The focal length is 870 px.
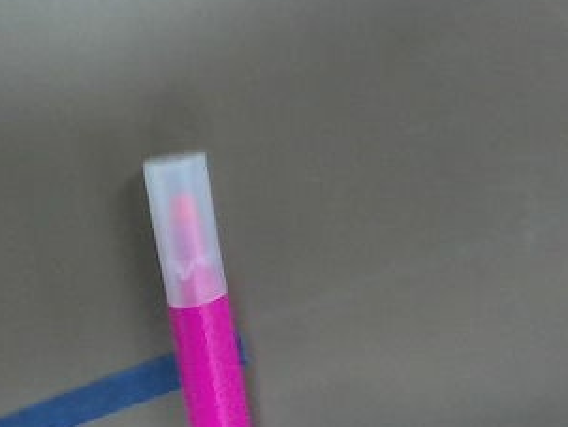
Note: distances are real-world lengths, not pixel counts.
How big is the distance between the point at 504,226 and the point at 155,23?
10.2 centimetres

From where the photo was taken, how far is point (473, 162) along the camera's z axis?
0.719ft

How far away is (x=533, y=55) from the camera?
213mm

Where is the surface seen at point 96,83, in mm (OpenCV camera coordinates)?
(-47, -33, 218)

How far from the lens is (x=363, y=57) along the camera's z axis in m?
0.215

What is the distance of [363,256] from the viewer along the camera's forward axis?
0.225m

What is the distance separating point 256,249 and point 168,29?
6.0 cm

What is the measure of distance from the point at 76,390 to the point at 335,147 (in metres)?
0.095

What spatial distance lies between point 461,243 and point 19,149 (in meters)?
0.115

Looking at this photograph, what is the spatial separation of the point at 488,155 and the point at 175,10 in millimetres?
86

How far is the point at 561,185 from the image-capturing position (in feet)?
0.721

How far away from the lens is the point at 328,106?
0.217m

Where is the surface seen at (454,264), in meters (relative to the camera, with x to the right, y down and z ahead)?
(0.043, 0.013, 0.225)

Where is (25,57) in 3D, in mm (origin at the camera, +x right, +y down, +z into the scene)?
(-65, -39, 217)

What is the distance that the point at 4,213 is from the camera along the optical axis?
0.226 metres

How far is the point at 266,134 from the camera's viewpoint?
0.720 ft

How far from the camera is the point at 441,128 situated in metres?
0.218

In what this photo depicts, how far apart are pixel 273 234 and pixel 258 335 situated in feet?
0.091
